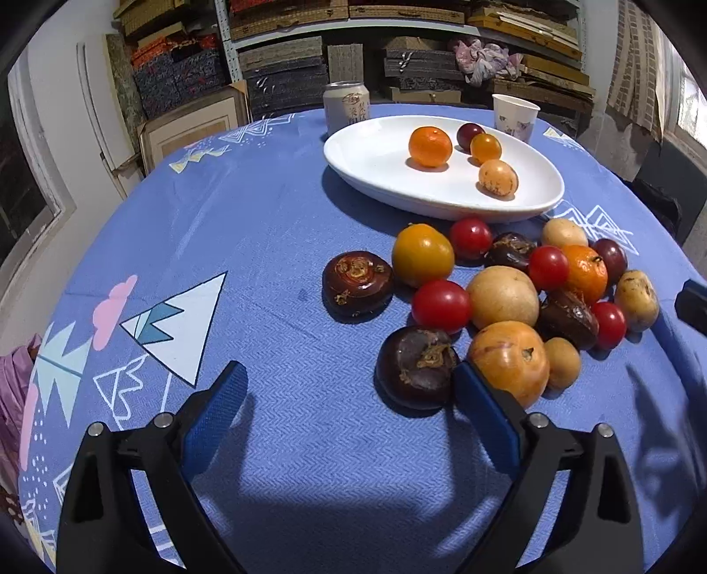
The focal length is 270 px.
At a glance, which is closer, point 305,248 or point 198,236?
point 305,248

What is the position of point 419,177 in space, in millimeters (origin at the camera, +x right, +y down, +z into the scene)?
(69, -112, 247)

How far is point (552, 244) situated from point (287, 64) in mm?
1315

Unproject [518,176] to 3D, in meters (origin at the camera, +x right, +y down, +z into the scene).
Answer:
(0.192, -0.129, 0.244)

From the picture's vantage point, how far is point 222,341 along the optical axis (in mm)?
156

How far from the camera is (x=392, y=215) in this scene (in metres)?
0.218

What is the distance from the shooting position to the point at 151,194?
1.073 ft

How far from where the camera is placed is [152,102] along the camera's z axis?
91.2 cm

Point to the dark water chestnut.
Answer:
(414, 368)

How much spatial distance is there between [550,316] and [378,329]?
0.329 feet

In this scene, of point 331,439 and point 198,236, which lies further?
point 198,236

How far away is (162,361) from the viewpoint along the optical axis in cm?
14.8

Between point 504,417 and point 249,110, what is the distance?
141.3cm

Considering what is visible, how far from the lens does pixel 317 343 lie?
15.0cm

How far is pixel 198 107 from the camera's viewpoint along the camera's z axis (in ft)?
3.001

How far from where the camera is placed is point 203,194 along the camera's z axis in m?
0.291

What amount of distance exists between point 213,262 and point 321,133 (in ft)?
0.970

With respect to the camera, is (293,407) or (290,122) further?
(290,122)
